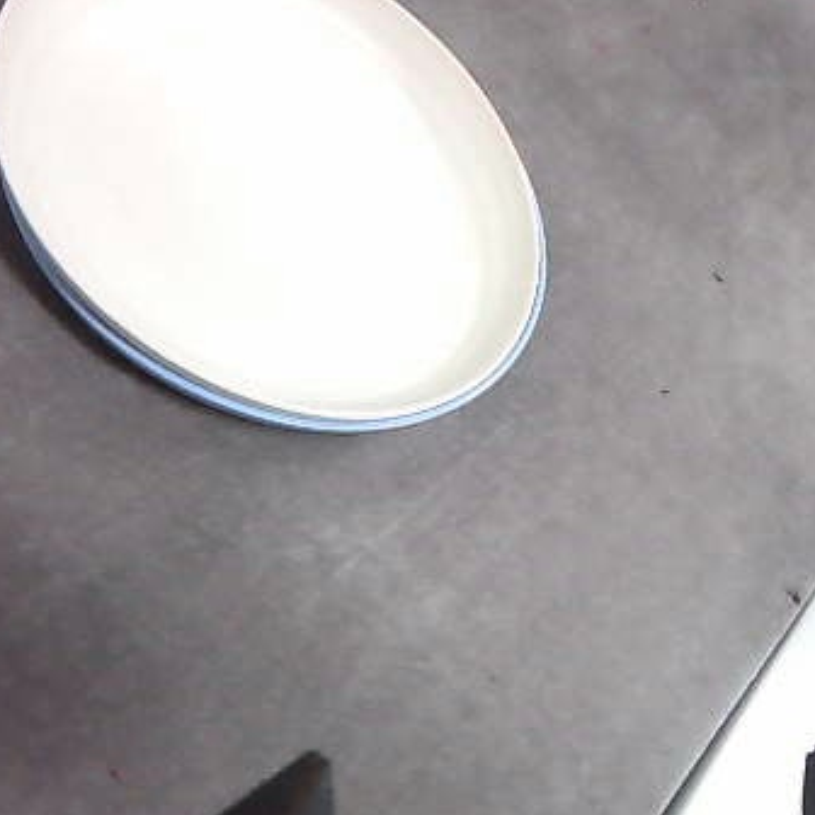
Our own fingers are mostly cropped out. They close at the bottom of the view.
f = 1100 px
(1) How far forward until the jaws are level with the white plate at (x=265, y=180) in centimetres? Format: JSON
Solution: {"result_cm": 33.8}
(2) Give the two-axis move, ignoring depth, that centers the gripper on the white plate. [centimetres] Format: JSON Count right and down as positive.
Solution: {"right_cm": -11.9, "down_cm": -4.3}
